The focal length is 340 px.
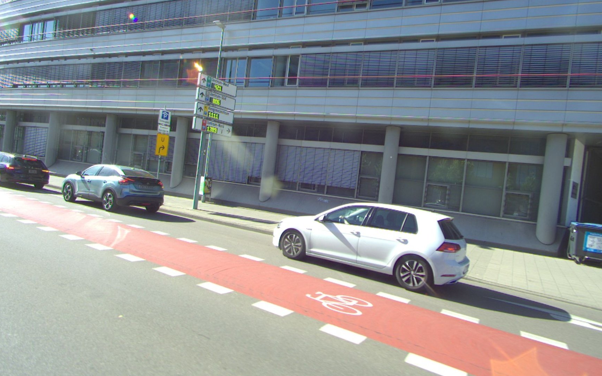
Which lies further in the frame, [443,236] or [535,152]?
[535,152]

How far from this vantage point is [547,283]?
26.4 ft

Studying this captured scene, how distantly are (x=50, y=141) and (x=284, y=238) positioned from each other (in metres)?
24.8

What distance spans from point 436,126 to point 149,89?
15.8 m

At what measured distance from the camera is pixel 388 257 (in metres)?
6.29

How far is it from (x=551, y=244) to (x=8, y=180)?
21.7 metres

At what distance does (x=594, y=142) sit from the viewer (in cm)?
1338

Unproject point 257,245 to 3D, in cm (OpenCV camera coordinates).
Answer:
(-108, 139, 868)

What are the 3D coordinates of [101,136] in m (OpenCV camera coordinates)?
(-13.43, -3.38, 23.74)

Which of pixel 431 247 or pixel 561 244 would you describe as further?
pixel 561 244

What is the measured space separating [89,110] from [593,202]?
91.8 ft

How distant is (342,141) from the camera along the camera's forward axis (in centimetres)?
1640

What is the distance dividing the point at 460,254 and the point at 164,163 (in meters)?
18.9

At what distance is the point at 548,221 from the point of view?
40.0ft

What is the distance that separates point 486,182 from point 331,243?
32.7 feet

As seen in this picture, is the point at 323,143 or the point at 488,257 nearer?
the point at 488,257

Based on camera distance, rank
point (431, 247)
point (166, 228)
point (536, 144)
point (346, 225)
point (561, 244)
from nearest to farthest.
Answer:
1. point (431, 247)
2. point (346, 225)
3. point (166, 228)
4. point (561, 244)
5. point (536, 144)

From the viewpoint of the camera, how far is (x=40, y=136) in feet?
87.3

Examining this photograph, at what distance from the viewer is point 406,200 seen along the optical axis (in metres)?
15.2

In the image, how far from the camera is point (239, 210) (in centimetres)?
1608

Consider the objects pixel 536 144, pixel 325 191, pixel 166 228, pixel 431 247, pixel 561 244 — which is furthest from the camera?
pixel 325 191

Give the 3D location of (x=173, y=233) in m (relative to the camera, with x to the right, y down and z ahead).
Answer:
(-3.32, 1.15, 9.10)

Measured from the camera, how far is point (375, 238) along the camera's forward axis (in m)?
6.46
